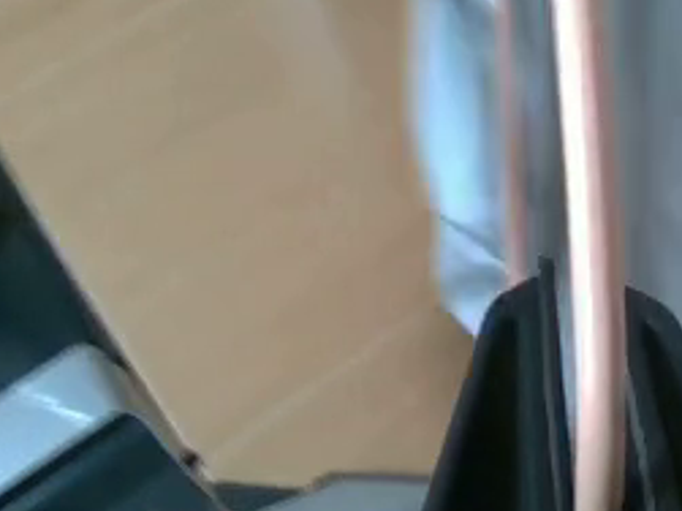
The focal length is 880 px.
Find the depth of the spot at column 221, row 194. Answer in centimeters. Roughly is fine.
140 cm
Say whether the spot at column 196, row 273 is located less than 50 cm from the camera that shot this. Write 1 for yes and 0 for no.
0
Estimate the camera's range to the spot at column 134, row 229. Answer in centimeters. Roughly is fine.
142 cm
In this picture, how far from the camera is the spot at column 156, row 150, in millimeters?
1487 mm
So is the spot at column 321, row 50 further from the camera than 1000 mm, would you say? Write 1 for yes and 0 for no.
1
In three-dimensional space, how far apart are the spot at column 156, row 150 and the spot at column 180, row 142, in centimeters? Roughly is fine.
4 cm
